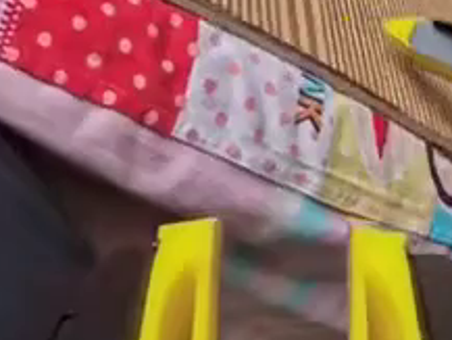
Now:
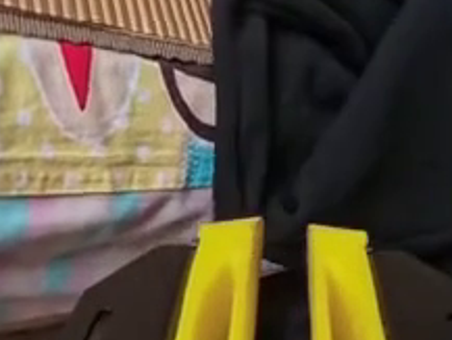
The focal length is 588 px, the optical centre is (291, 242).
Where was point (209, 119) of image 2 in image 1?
out of view
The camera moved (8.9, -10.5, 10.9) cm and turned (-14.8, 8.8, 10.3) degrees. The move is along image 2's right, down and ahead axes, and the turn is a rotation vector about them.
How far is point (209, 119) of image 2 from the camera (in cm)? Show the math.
Same point in image 1: out of view, so can't triangulate
Estimated depth ≈ 35.2 cm
